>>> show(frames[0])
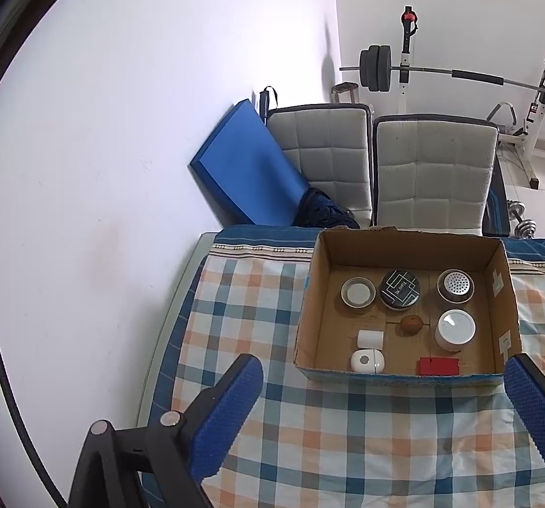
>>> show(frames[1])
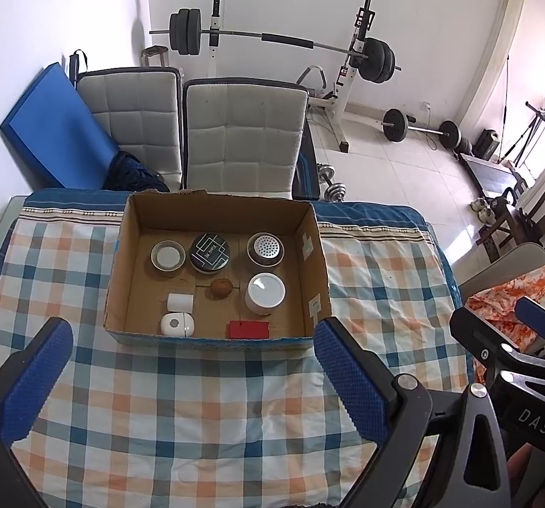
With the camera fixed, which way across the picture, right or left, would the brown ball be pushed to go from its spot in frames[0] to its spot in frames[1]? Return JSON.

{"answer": "left"}

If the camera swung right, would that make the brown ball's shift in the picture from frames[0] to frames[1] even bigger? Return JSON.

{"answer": "yes"}

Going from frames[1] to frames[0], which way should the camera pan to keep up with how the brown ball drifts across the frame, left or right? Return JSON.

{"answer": "right"}

